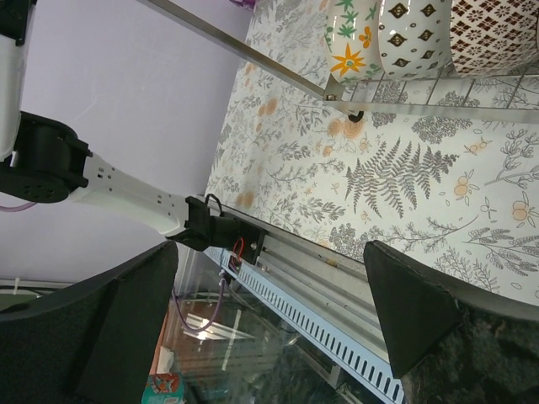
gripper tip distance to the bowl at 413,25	9 inches
